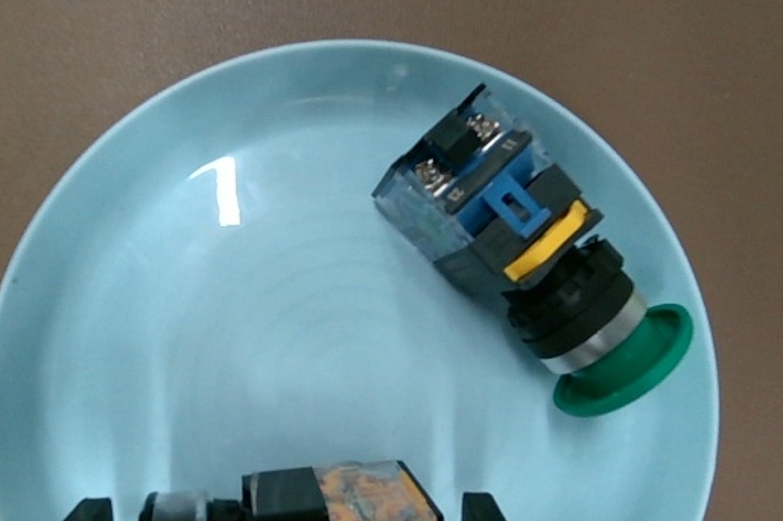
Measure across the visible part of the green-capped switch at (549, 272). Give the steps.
Actual size ≈ 7.7 cm
Edges: (424, 136), (653, 386)
Size in the image = √((653 - 424)² + (386 - 136)²) = 339 px
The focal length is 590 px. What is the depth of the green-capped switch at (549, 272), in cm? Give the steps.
Depth = focal length · actual size / size in the image = 590 · 7.7 / 339 = 13.4 cm
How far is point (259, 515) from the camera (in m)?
0.131
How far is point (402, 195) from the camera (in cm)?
14.0
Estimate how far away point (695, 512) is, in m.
0.148
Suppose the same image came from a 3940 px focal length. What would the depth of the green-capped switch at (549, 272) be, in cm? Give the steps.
Depth = focal length · actual size / size in the image = 3940 · 7.7 / 339 = 89.5 cm
